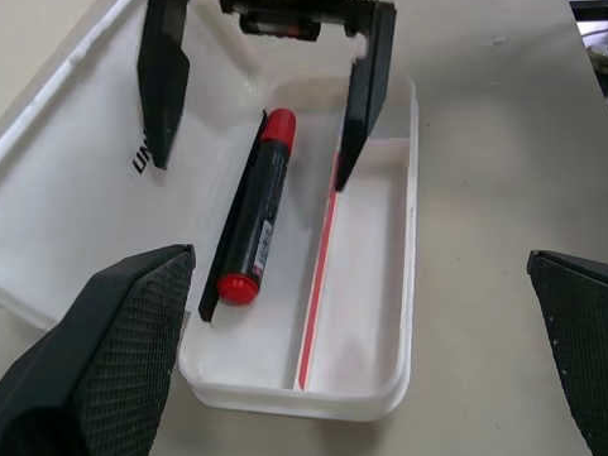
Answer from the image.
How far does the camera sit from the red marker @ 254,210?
23.1 centimeters.
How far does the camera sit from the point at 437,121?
28.1 centimeters.
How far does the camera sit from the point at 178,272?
9.5 centimeters.
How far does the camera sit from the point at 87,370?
6.1 centimeters.
